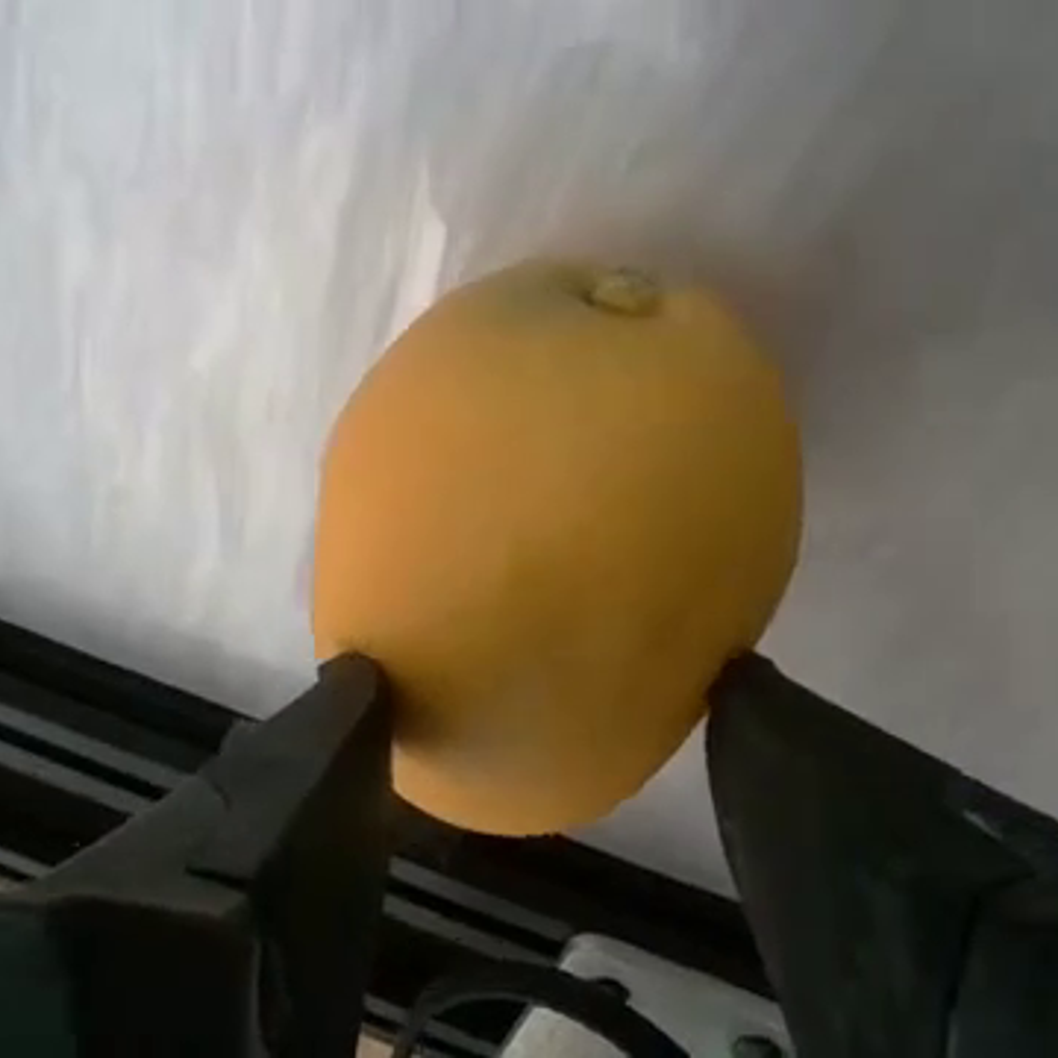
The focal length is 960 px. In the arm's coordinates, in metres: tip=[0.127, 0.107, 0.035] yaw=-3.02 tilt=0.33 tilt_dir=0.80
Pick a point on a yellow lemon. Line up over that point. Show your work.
Yellow lemon: at (562, 545)
Going straight down, the gripper lands at: (553, 704)
Gap right in the picture ≈ 0.001 m
Gap up in the picture ≈ 0.025 m
Picture right, in the arm's axes = (cos(yaw), sin(yaw)) = (cos(-3.02), sin(-3.02)) = (-0.993, -0.121)
Picture up, in the arm's axes = (-sin(yaw), cos(yaw)) = (0.121, -0.993)
Move = gap right × picture right + gap up × picture up = 0.001 × (-0.993, -0.121) + 0.025 × (0.121, -0.993) = (0.002, -0.025) m
Target = tip + move = (0.127, 0.107) + (0.002, -0.025) = (0.129, 0.082) m
Distance to move = √(0.002² + (-0.025)²) = 0.025 m
Already lined up (within 0.02 m)? 0.025 ≥ 0.02, so no
